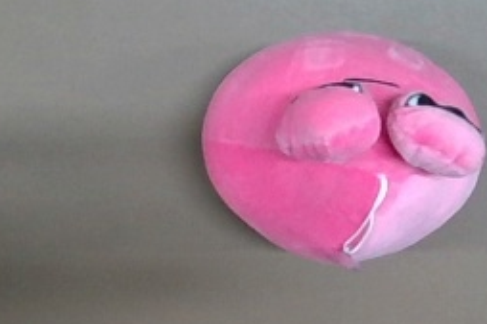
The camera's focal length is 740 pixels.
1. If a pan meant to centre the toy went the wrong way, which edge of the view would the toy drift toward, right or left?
right
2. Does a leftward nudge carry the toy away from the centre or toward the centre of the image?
toward the centre
